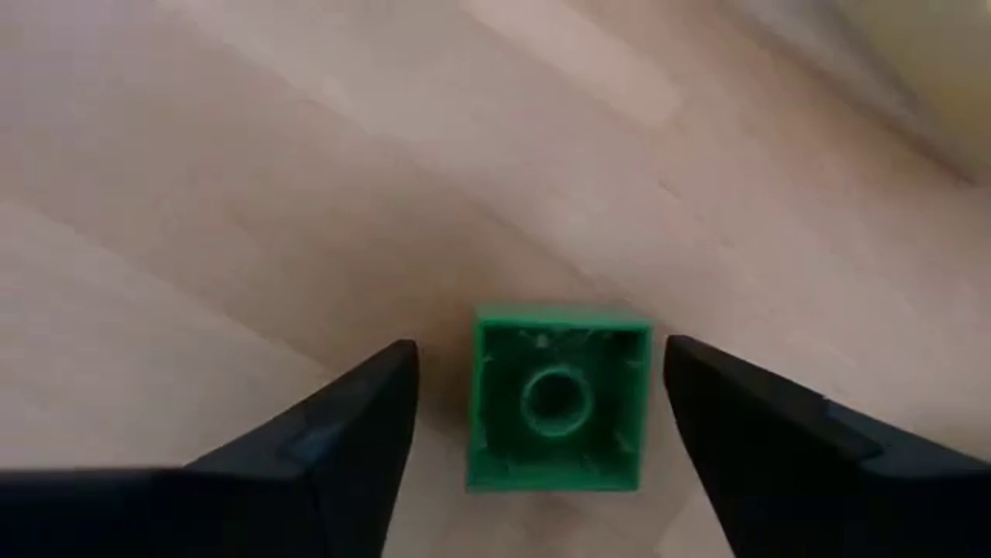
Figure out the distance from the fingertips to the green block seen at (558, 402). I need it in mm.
Distance is 11 mm.
